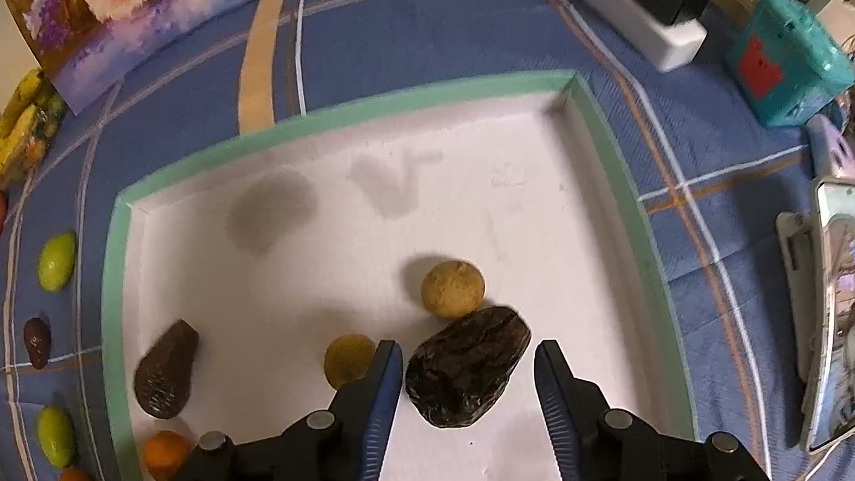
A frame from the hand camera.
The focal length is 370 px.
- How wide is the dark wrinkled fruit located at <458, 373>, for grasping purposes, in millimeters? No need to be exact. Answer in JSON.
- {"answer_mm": 34}
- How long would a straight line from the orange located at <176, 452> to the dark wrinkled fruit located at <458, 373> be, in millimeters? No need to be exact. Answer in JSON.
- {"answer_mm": 152}
